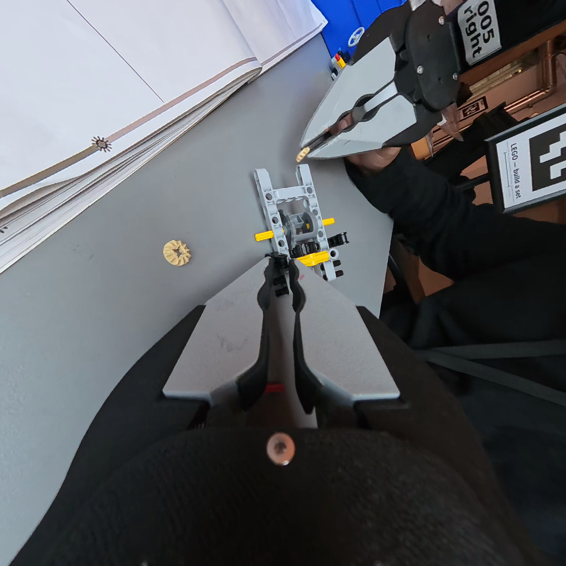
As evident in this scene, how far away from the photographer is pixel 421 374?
69 mm

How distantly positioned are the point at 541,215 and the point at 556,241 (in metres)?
3.424

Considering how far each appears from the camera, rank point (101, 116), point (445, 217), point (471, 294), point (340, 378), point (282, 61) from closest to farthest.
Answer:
1. point (340, 378)
2. point (101, 116)
3. point (282, 61)
4. point (471, 294)
5. point (445, 217)

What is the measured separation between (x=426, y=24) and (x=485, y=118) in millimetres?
1233

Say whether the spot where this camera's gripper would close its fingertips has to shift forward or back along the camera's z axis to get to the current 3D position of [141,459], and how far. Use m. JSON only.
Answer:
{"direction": "back", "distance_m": 0.104}

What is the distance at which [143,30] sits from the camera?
118mm

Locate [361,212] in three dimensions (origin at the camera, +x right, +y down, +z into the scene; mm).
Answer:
(108, -98, 327)

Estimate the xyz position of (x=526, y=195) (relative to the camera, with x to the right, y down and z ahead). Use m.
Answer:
(0.702, -0.251, 0.685)

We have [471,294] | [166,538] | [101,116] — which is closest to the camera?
[166,538]

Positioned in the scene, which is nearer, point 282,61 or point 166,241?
point 166,241

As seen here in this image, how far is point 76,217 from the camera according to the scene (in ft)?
0.298

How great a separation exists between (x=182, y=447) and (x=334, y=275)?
146 millimetres

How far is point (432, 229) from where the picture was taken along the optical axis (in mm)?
387

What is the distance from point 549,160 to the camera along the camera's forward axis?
2.057ft

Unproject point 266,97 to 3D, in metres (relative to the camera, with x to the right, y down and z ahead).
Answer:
(-0.015, -0.162, 0.207)

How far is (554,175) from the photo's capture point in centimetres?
64.2

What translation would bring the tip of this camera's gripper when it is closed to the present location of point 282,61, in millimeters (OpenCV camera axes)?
(0, -212, 91)

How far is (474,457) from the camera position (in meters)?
0.052

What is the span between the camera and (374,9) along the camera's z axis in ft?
1.013

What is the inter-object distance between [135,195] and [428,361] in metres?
0.317

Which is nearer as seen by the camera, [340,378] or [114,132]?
[340,378]

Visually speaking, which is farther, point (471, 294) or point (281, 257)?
point (471, 294)

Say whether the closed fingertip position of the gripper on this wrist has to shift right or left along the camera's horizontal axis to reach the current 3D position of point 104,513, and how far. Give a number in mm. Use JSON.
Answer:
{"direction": "left", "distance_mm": 31}

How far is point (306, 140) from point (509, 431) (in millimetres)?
305

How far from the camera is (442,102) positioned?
199 millimetres

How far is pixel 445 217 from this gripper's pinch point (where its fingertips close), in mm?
352
